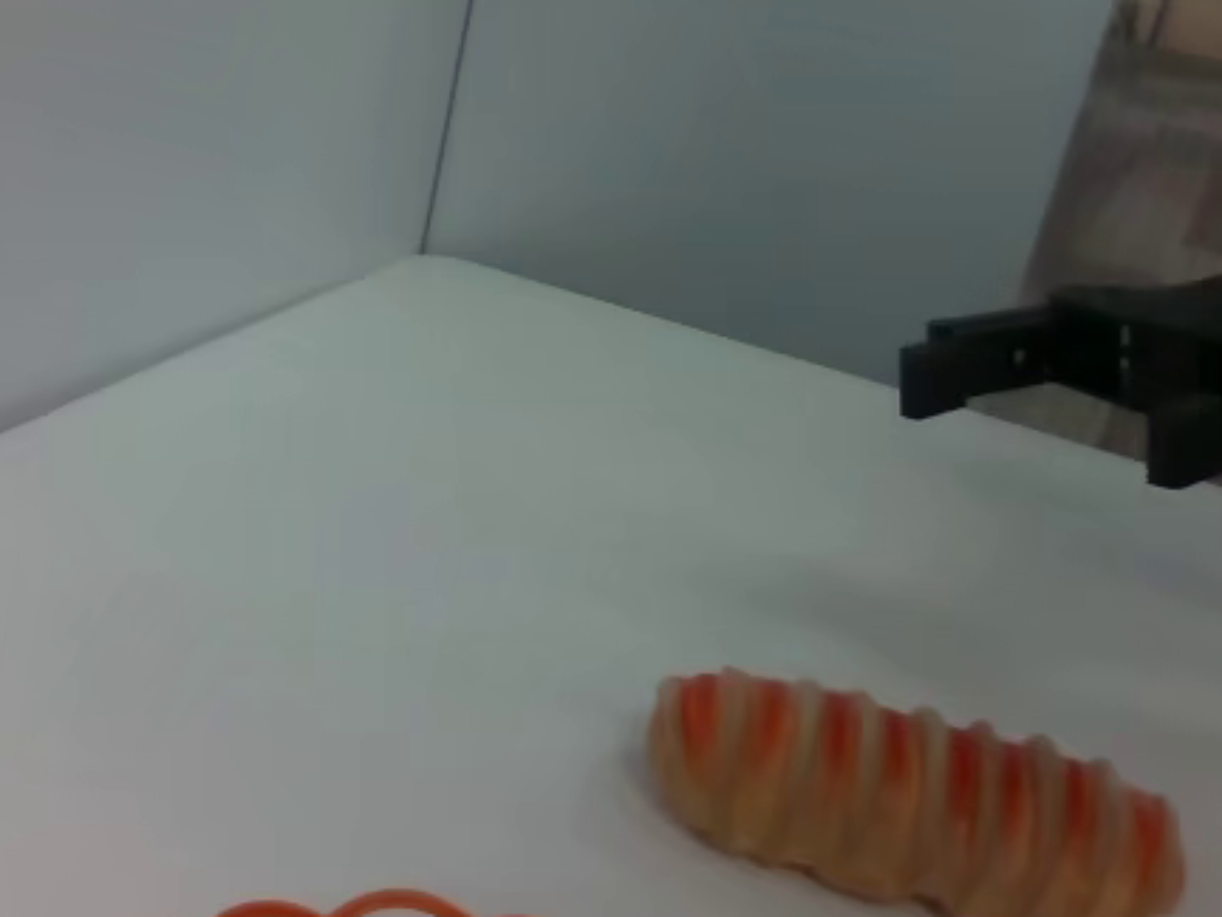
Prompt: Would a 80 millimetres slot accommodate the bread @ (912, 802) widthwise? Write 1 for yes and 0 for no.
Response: 1

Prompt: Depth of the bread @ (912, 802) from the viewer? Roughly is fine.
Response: The depth of the bread @ (912, 802) is 437 millimetres.

